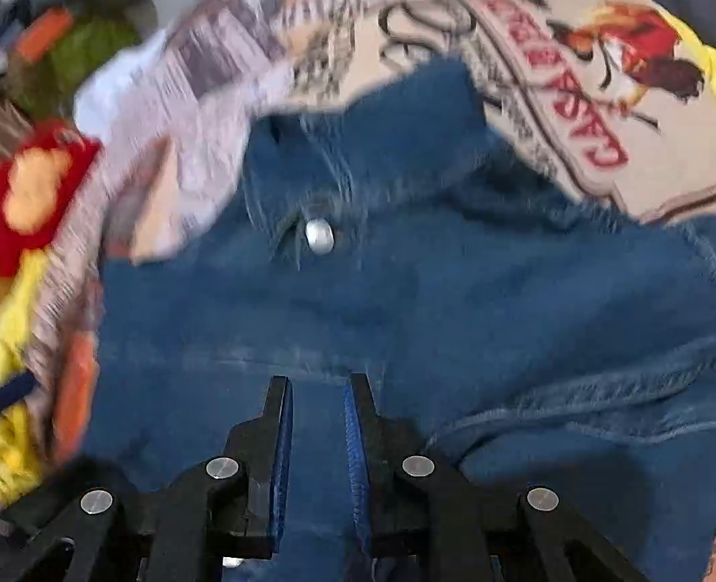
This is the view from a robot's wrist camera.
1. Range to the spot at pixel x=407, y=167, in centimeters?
approximately 24.4cm
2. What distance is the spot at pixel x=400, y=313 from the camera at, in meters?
approximately 0.235m
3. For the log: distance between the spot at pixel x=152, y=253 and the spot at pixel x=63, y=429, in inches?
approximately 8.8in
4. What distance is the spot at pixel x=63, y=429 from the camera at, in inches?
approximately 13.6in
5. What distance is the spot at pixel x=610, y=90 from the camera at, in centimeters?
approximately 26.9cm
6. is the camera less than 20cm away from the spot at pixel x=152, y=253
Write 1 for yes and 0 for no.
0
